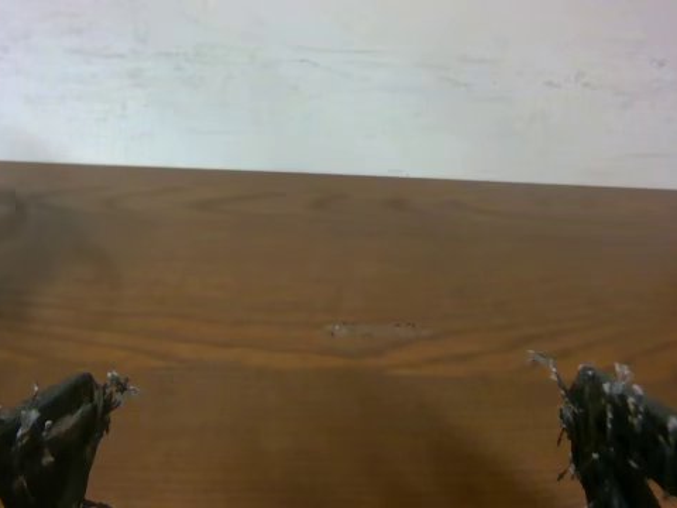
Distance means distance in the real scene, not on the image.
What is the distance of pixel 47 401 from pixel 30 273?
0.387m

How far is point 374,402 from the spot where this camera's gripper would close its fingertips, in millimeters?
219

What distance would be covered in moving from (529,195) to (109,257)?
19.62 inches

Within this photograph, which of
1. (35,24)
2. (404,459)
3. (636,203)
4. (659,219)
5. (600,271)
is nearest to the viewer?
(404,459)

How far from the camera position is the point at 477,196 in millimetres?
581

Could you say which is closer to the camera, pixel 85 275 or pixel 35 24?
pixel 85 275

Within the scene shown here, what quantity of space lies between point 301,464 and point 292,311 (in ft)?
0.446

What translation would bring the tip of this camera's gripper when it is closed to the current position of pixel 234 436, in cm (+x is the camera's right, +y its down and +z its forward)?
(-6.0, 7.6, 18.0)

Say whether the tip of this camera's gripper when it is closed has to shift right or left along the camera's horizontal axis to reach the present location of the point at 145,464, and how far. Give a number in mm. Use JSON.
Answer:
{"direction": "left", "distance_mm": 107}

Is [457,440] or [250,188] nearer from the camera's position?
[457,440]

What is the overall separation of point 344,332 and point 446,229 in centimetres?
20.6

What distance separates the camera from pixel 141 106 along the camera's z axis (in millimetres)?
561

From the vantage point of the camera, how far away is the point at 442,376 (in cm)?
32.7

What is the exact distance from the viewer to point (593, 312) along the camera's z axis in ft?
1.300

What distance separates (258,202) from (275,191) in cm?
3.4

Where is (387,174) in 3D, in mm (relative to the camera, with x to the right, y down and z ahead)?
(65, -107, 617)

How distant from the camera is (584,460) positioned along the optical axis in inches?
3.52

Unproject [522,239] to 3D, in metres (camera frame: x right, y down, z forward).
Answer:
(0.198, -0.016, 0.496)

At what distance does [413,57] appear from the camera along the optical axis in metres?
0.541

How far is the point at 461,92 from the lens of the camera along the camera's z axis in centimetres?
56.4

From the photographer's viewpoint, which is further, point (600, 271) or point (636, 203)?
point (636, 203)

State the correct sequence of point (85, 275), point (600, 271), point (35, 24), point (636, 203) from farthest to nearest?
point (636, 203)
point (35, 24)
point (600, 271)
point (85, 275)

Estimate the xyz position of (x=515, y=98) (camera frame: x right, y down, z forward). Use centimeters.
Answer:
(21.9, -19.3, 56.9)

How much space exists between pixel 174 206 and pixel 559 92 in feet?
1.588

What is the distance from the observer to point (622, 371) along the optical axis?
34.0 centimetres

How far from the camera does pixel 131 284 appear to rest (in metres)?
0.394

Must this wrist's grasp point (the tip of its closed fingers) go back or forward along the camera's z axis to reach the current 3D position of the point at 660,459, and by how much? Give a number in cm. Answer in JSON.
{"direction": "back", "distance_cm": 2.6}
